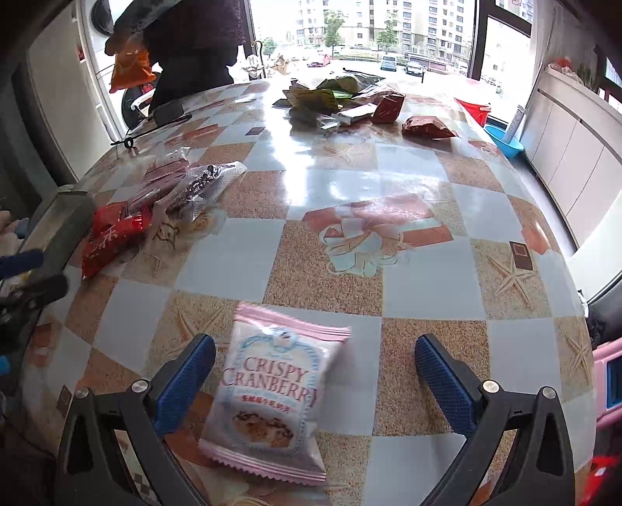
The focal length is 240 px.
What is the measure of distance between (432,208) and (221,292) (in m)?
0.16

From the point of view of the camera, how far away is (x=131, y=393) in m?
0.06

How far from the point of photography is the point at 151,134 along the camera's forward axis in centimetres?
34.4

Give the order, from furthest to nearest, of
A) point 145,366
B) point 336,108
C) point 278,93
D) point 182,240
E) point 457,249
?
point 278,93 > point 336,108 > point 182,240 > point 457,249 > point 145,366

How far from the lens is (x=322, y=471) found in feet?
0.25

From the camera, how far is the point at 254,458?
0.07m

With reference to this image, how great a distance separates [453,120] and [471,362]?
345 millimetres

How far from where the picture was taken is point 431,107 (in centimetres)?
30.1

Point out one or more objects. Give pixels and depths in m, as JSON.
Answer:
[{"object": "red wrappers", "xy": [113, 234], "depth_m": 0.152}]

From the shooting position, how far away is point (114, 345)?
0.381ft

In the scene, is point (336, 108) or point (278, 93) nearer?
point (336, 108)

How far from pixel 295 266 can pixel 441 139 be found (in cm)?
24.0

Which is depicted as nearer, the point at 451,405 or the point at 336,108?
the point at 451,405

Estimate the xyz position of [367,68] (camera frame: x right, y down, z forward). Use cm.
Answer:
(62.0, -225.9, 200.2)

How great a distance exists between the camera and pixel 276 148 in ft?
0.74

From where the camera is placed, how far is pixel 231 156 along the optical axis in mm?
228

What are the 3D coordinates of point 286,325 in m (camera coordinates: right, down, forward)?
(-0.013, 0.028, 0.108)

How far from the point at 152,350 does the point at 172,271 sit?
5.7 cm
